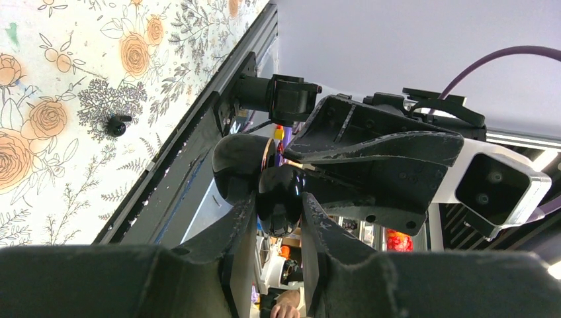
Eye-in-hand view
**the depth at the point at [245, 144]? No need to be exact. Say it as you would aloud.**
fourteen centimetres

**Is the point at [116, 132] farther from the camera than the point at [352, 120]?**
yes

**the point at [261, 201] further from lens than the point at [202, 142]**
no

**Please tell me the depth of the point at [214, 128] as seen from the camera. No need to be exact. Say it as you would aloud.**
forty-eight centimetres

